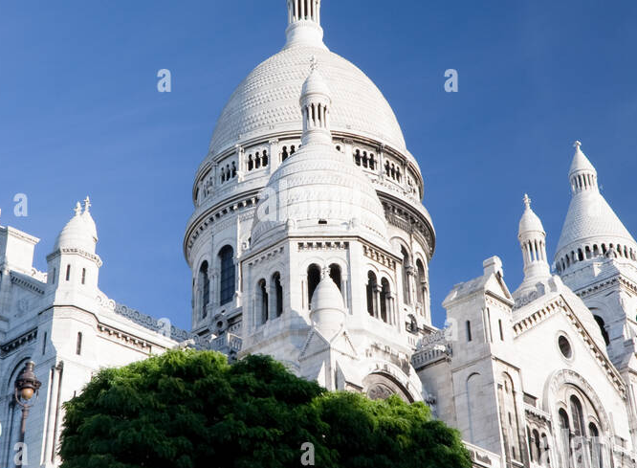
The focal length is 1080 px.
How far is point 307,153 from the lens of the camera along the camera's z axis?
58.3 metres

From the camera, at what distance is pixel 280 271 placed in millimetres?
51339

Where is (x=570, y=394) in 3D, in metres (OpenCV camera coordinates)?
(12.76, 8.14, 54.46)

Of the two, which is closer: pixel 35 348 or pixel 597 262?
pixel 35 348

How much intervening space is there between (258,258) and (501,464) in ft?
52.8

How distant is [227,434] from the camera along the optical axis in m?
29.2

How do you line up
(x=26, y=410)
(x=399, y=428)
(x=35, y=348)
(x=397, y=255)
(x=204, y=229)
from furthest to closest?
(x=204, y=229) > (x=397, y=255) > (x=35, y=348) > (x=399, y=428) > (x=26, y=410)

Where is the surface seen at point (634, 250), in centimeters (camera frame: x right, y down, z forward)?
(2202, 114, 7513)

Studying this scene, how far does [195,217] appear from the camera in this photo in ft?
229

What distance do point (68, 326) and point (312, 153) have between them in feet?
66.3

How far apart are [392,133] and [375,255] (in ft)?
79.2

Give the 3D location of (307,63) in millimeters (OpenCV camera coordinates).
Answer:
(-795, -12264, 77697)

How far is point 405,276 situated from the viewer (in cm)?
6664

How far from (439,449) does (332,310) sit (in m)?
13.9

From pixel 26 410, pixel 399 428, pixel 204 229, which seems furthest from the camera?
pixel 204 229

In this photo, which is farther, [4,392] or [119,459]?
[4,392]

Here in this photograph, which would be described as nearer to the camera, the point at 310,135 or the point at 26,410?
the point at 26,410

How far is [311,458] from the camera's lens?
30.4m

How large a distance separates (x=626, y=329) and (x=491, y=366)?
24.0m

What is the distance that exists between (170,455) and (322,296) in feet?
62.6

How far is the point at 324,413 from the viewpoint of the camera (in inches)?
1272

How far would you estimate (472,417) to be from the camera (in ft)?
152

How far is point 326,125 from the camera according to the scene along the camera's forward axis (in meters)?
64.5
